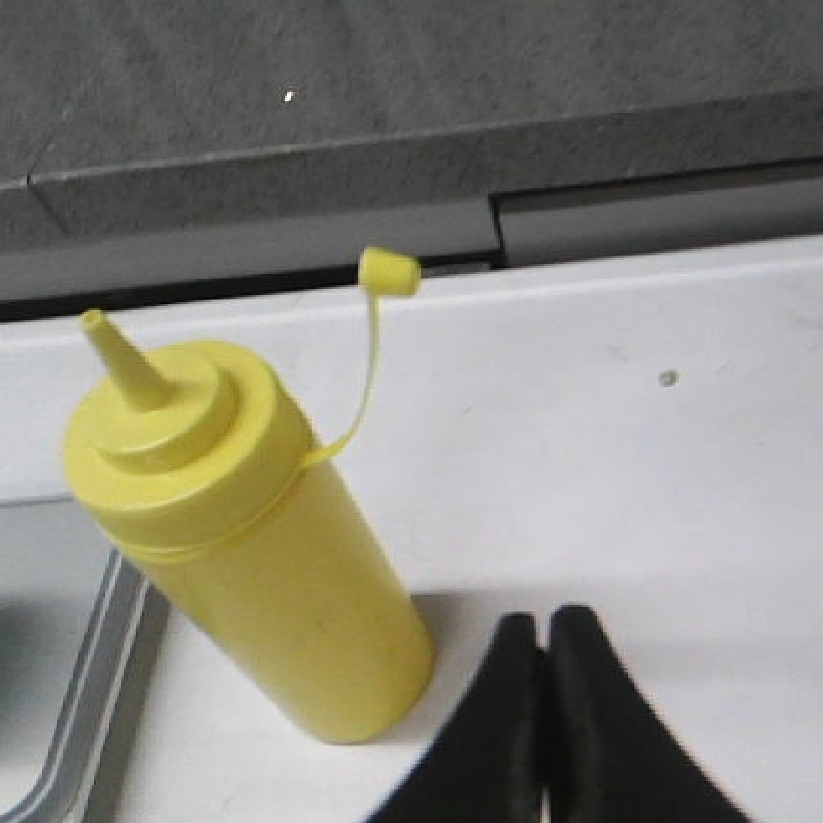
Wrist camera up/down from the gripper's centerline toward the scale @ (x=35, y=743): down
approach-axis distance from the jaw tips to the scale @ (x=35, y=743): 0.179 m
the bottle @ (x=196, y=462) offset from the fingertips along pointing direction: 0.122 m
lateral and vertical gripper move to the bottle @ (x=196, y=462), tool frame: left by 0.092 m, down by 0.022 m
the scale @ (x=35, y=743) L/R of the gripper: left
